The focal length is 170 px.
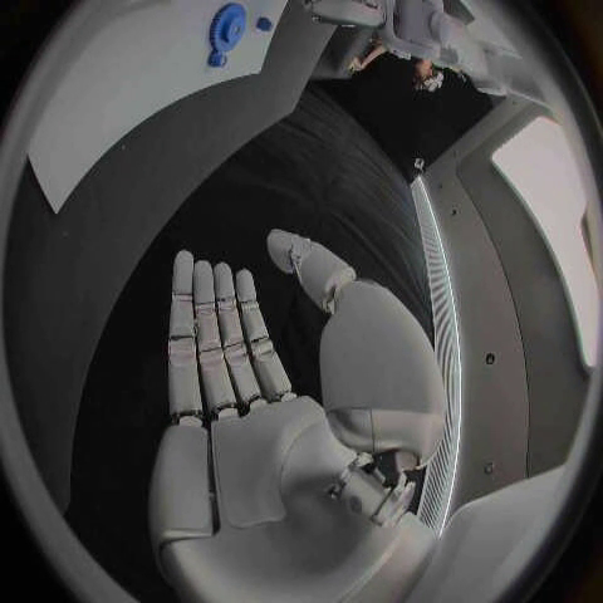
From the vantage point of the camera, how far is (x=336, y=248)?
2.869ft

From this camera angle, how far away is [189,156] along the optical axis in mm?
223

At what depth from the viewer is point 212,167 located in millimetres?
327

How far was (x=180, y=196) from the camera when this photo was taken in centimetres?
26.6

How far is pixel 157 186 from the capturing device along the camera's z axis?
188 mm

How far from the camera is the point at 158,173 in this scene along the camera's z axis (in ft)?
0.578

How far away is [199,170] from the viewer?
28.1 centimetres

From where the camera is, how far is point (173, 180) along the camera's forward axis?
0.724 ft

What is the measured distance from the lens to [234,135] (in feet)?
1.064
